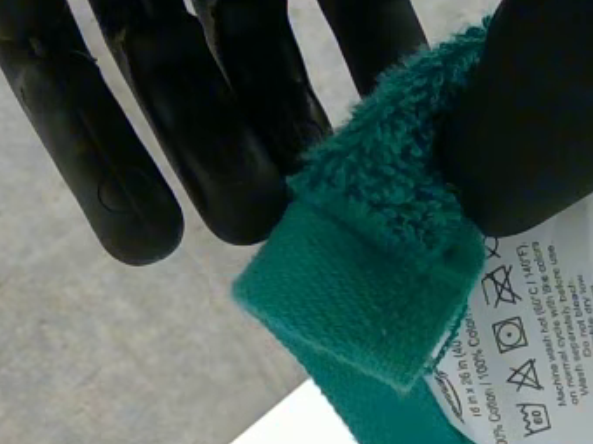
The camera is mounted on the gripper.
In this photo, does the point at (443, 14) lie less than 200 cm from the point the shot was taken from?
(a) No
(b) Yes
b

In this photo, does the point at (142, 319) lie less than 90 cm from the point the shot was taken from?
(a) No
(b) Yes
b

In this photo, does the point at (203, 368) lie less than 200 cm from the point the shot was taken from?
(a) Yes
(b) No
a

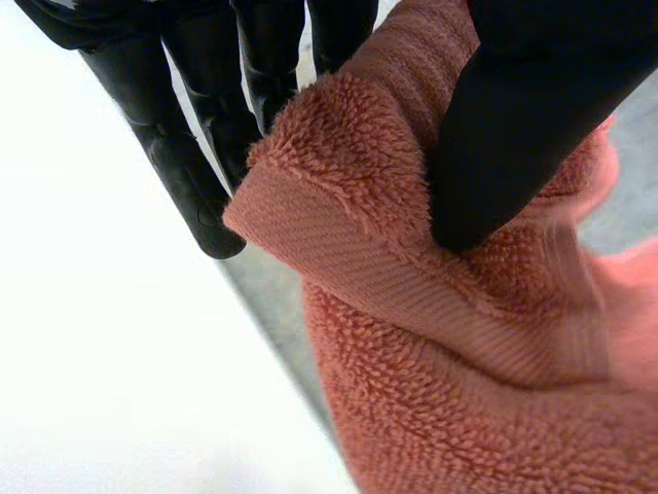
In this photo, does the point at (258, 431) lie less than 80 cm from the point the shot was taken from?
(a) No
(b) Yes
b

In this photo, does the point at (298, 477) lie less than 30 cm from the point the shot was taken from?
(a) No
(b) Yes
a

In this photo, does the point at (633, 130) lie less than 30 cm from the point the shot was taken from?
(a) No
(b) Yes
a

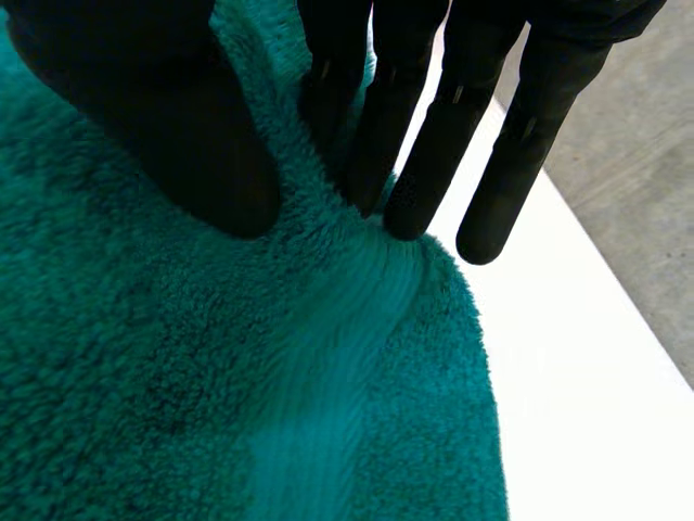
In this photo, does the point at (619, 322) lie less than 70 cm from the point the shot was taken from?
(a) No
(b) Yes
b

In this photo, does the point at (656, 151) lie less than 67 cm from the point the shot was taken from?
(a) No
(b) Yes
b

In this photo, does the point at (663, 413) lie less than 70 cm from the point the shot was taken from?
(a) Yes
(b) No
a

